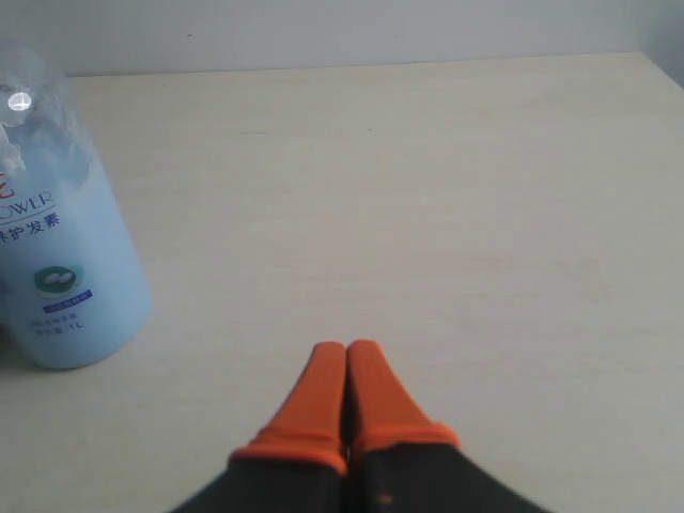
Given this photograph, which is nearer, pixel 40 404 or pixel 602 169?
pixel 40 404

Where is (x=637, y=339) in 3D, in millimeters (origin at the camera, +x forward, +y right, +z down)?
(349, 195, 68)

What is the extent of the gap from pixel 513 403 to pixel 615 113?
379 millimetres

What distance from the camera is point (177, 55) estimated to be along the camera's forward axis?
0.613 m

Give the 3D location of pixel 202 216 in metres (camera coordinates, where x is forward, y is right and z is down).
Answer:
(0.442, -0.116, -0.017)

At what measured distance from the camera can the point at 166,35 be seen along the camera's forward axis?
596mm

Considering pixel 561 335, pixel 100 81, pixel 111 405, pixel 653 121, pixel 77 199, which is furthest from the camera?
pixel 100 81

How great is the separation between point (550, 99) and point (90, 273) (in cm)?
49.3

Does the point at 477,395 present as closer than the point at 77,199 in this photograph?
No

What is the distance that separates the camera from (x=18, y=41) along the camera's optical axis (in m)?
0.591

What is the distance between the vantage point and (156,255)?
40.7 centimetres

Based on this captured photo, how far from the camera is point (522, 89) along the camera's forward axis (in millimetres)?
596

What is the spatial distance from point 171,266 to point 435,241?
20.5 centimetres

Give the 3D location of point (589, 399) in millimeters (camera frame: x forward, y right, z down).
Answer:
(318, 149, 97)

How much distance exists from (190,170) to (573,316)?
34.4 centimetres

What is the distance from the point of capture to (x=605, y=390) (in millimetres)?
322

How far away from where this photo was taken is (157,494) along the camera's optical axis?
0.916 ft

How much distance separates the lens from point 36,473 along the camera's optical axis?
28.7cm

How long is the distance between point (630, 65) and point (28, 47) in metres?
0.696

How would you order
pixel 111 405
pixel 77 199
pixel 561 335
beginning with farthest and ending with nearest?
1. pixel 561 335
2. pixel 111 405
3. pixel 77 199

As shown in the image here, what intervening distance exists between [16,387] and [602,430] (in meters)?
0.349

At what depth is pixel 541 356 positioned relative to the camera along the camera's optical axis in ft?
1.115

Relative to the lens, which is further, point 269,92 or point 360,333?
point 269,92
